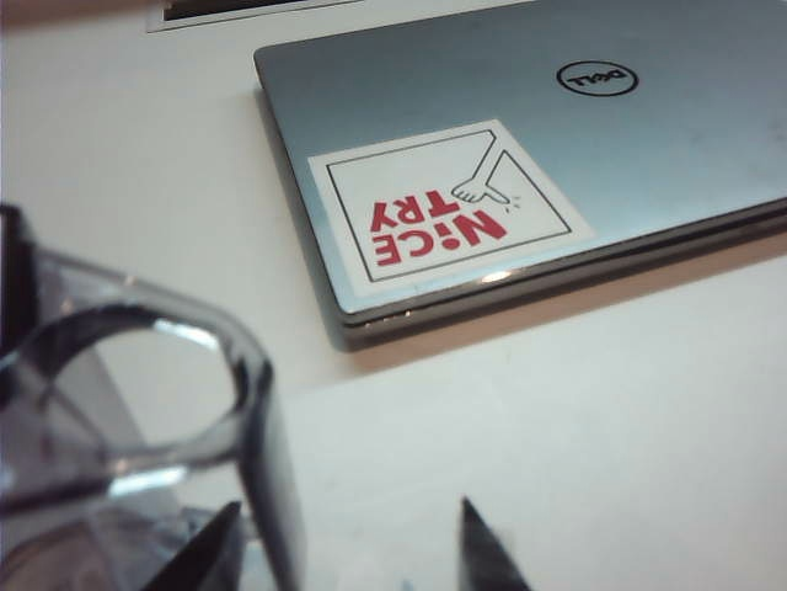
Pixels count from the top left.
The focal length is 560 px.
- the white sticker at (427,206) left-right offset (centimeters; use signs: + is right): +1.7
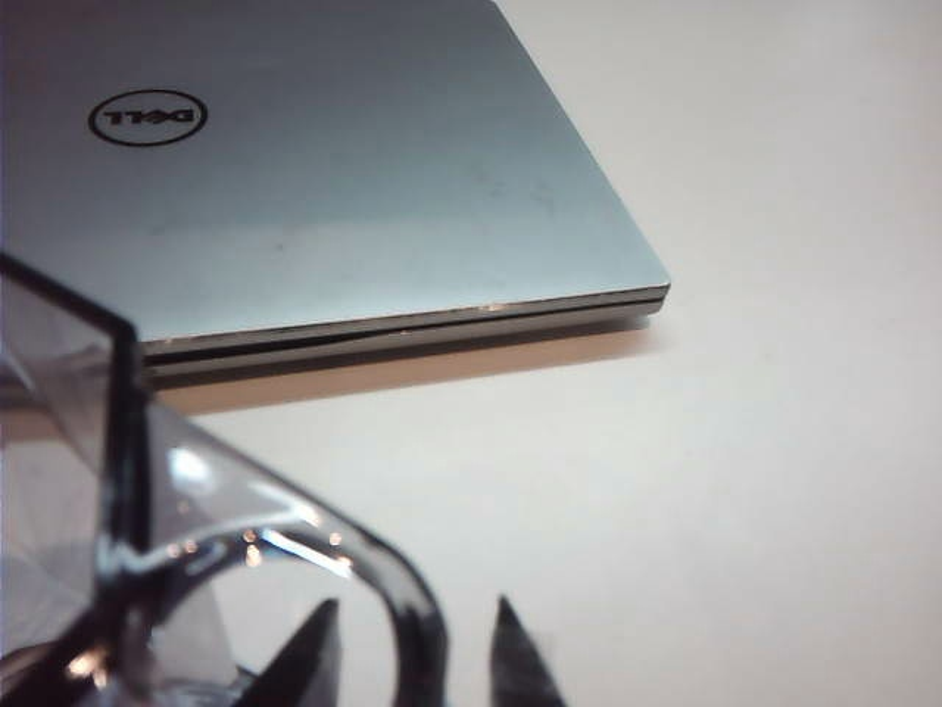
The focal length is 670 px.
- the laptop at (280,180) left-right offset (centimeters; positive means right): -6.1
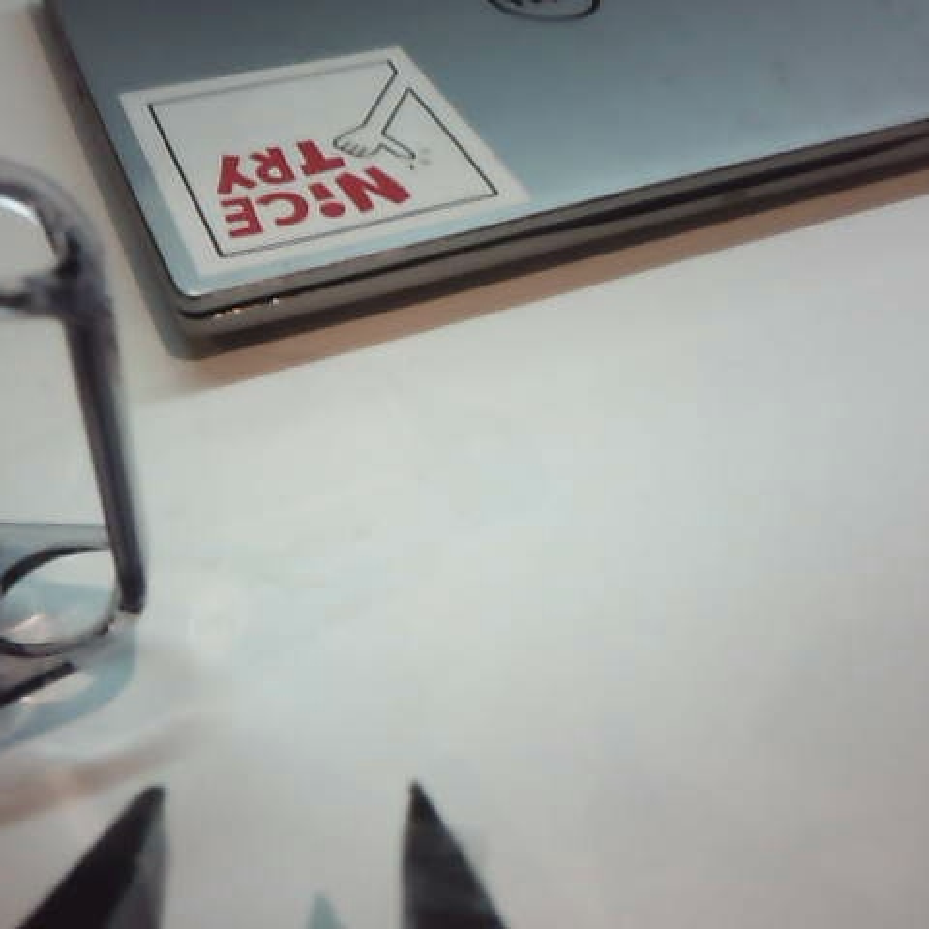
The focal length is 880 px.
- the white sticker at (281,165) left-right offset (centimeters; positive means right): -1.7
